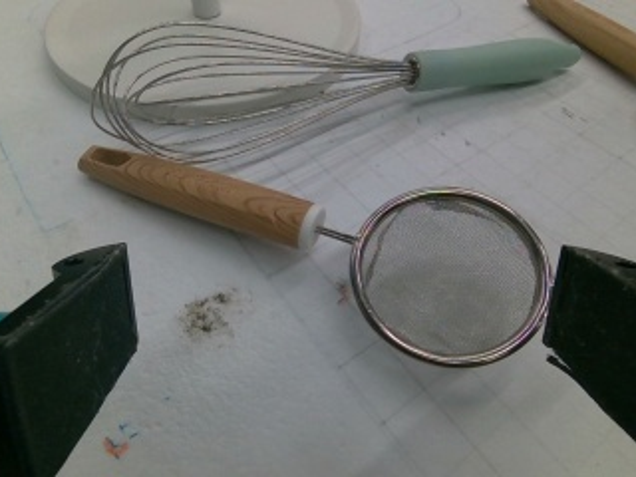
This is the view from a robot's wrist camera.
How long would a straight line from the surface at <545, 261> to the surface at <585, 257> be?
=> Roughly 2.9 inches.
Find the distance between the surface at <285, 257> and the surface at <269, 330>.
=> Close to 1.4 inches.
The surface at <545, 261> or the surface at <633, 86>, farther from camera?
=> The surface at <633, 86>.
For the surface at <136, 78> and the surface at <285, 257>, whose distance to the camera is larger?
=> The surface at <136, 78> is the more distant one.
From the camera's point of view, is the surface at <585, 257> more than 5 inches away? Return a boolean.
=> false
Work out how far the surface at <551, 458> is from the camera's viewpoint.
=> Somewhere near 5.7 inches.
